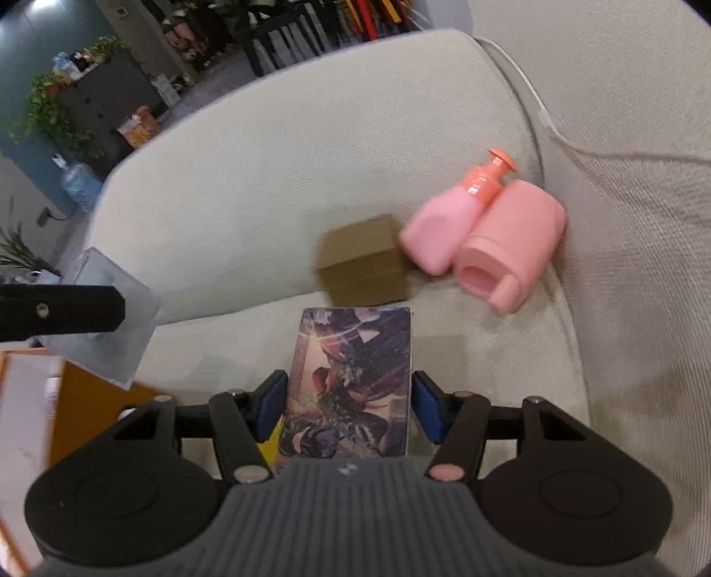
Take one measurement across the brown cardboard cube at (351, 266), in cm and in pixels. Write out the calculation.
Real size ≈ 6.1 cm
Endpoints: (318, 275), (402, 255)
Size in pixels = √((402 − 318)² + (275 − 255)²) = 86 px
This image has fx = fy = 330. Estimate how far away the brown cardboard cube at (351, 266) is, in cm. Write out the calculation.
Distance = focal length × real size ÷ size in pixels = 330 × 6.1 ÷ 86 = 23.4 cm
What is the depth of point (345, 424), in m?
0.118
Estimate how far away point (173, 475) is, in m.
0.051
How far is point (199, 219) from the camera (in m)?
0.298
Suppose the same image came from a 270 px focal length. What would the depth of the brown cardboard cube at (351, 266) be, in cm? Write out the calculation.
Distance = focal length × real size ÷ size in pixels = 270 × 6.1 ÷ 86 = 19.2 cm
